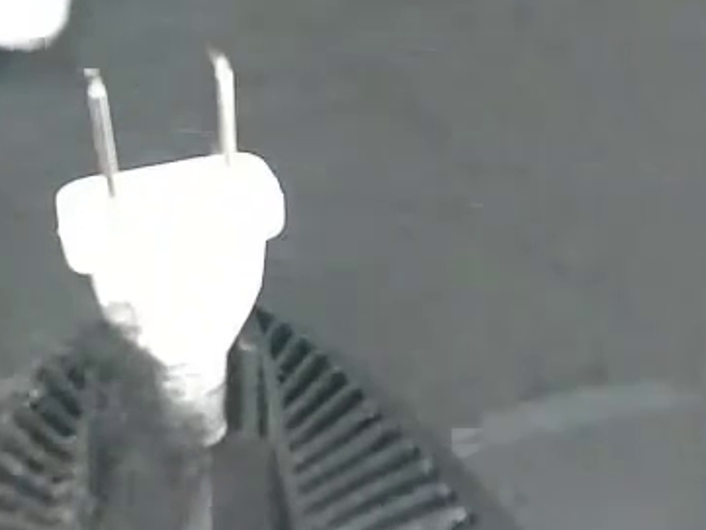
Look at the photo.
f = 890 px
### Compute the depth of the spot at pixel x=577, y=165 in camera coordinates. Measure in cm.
21.0 cm

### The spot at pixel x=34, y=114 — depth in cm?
14.6 cm

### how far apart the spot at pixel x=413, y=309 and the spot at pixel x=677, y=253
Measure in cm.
7.8 cm

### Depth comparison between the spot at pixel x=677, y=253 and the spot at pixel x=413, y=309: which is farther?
the spot at pixel x=677, y=253

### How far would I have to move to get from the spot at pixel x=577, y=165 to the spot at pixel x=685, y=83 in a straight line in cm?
3.6 cm

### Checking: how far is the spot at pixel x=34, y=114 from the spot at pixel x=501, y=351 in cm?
12.0 cm

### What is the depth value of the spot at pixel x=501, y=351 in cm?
21.3 cm

